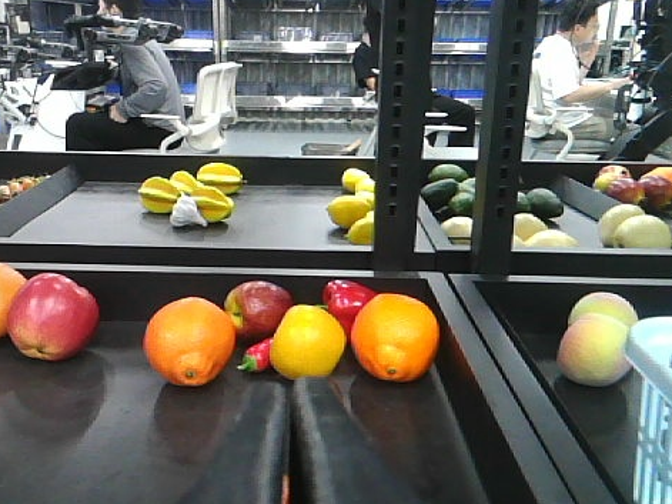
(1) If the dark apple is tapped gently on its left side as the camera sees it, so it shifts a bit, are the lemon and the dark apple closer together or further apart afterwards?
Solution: closer together
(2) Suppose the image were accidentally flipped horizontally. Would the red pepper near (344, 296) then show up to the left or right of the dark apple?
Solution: left
